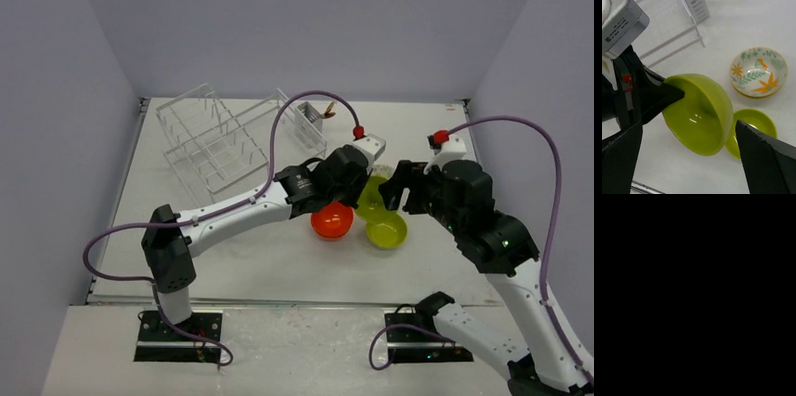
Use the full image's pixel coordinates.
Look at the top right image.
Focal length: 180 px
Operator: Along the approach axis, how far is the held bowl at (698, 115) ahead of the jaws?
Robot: Roughly 7.6 cm.
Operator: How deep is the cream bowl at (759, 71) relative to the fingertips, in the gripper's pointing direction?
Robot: 24.7 cm more.
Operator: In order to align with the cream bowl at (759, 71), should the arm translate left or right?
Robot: Right for the cream bowl at (759, 71).
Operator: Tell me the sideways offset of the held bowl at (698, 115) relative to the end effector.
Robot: 1.3 cm right or so.
